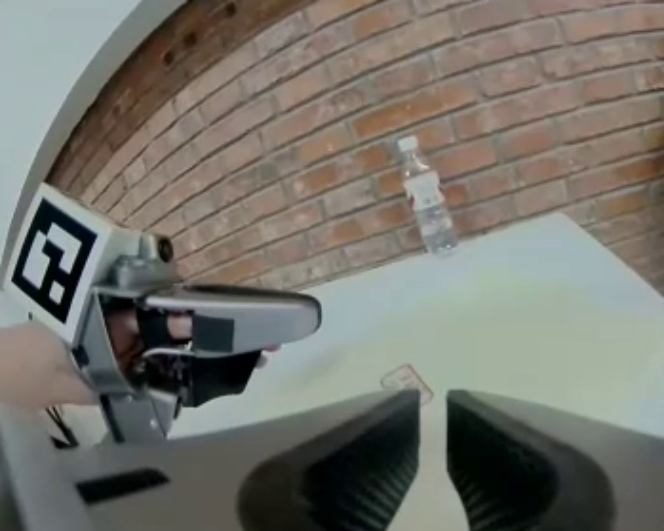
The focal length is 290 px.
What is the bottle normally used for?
holding a drink
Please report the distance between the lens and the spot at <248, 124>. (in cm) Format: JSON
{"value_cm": 57.7}
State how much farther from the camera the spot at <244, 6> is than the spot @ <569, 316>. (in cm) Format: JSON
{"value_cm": 23.8}
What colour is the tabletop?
white
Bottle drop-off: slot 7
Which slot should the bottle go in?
slot 7
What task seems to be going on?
handling items on a table with grippers
